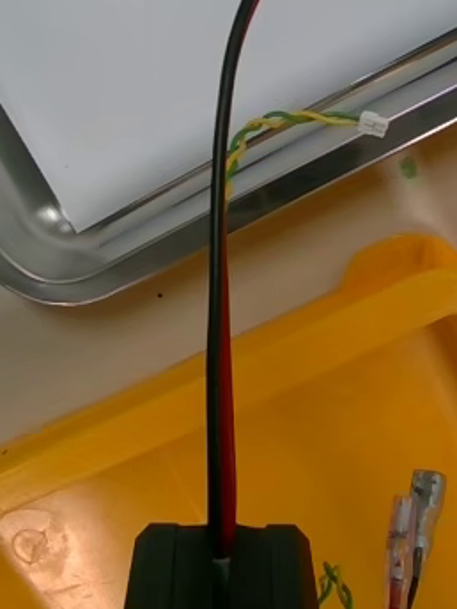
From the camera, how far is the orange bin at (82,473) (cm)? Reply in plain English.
Its depth is about 24.2 centimeters.
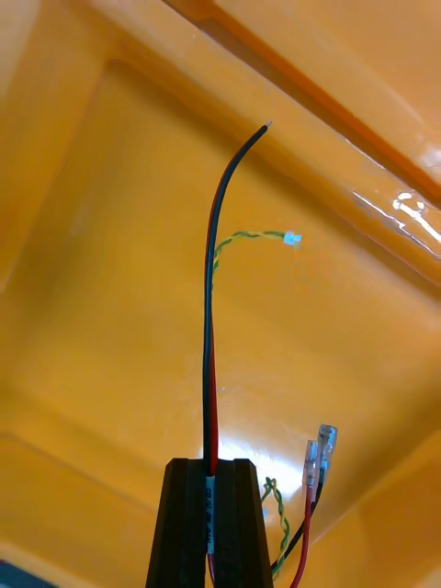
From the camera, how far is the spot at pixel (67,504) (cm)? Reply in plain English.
Its depth is about 26.2 centimeters.
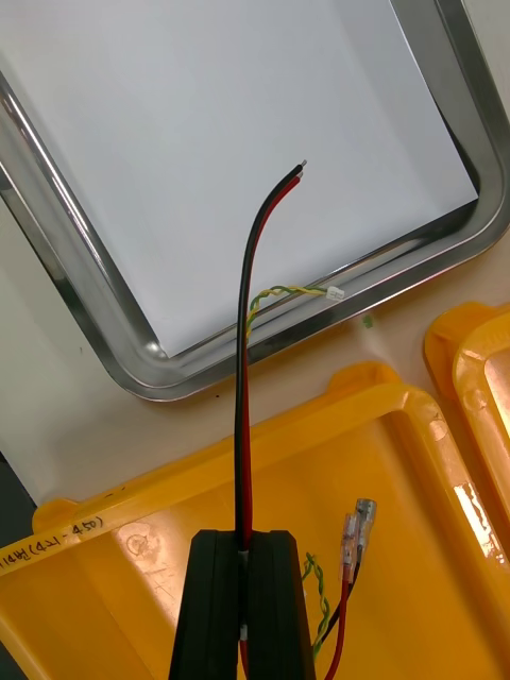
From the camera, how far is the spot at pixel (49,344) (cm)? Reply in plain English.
Its depth is about 29.3 centimeters.
